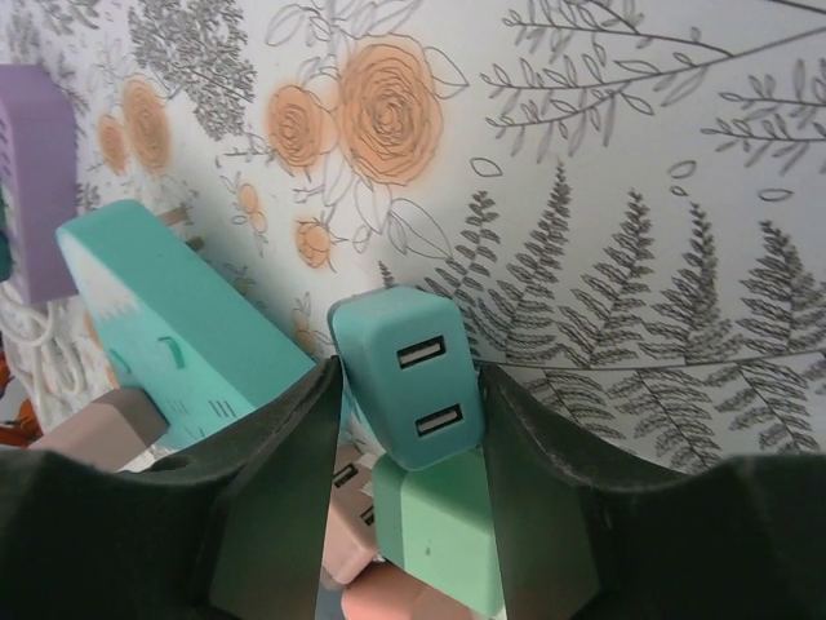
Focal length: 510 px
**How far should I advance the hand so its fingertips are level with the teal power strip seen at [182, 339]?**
Looks like 1.1 inches.

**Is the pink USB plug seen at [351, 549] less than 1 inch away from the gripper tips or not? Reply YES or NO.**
NO.

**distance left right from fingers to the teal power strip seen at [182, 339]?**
3.2 inches left, roughly.

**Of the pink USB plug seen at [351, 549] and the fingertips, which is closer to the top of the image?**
The fingertips are nearer the top of the image than the pink USB plug seen at [351, 549].

